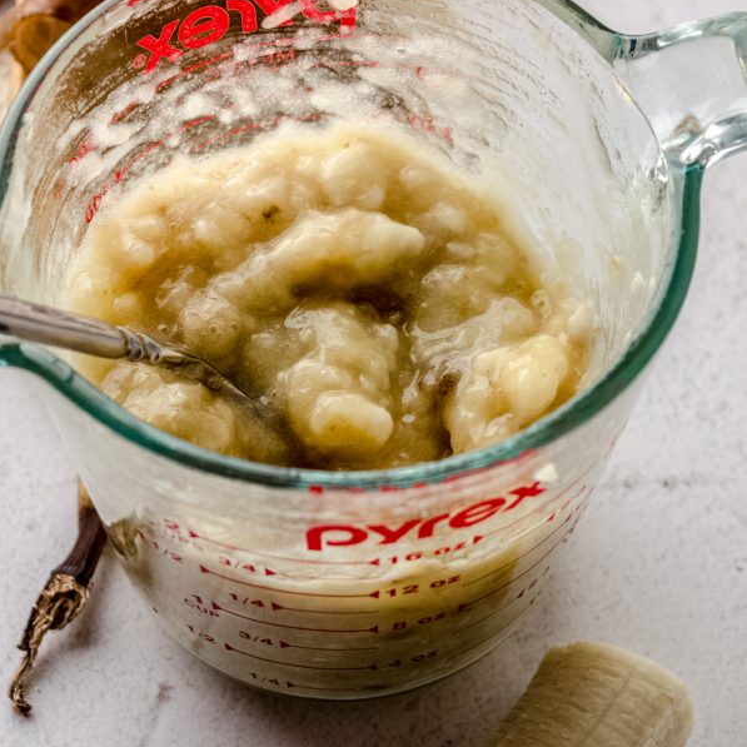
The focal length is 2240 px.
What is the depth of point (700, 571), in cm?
44.8
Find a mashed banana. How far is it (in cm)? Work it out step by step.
Location: (332, 299)
Opposite edges: (81, 249), (586, 349)
Size in pixels = sqrt((586 - 81)**2 + (349 - 249)**2) = 515 px
Physical size ~ 9.3 cm
Distance from the camera = focal length * physical size / size in pixels = 2240 * 9.3 / 515 = 40.5 cm
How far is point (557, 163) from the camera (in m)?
0.425
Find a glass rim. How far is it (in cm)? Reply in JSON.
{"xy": [337, 479], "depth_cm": 33.5}
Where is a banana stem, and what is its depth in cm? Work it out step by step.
Location: (59, 597)
Opposite edges: (13, 707), (95, 509)
Size in pixels = sqrt((95 - 13)**2 + (707 - 509)**2) = 214 px
Physical size ~ 4.1 cm
Distance from the camera = focal length * physical size / size in pixels = 2240 * 4.1 / 214 = 42.9 cm
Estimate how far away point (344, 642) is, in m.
0.380
